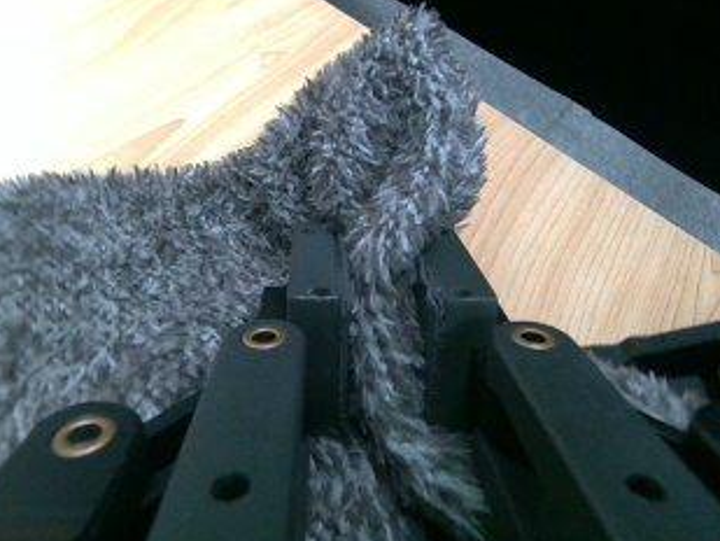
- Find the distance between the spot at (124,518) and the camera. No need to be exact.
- 6 cm.
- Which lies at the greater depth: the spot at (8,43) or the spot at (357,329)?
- The spot at (8,43).
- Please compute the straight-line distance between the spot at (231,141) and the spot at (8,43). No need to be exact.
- 13 cm.
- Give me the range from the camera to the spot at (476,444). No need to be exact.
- 8 cm.
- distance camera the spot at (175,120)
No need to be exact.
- 26 cm.
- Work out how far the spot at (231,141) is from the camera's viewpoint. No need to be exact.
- 26 cm.
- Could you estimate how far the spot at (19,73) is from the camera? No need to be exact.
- 25 cm.
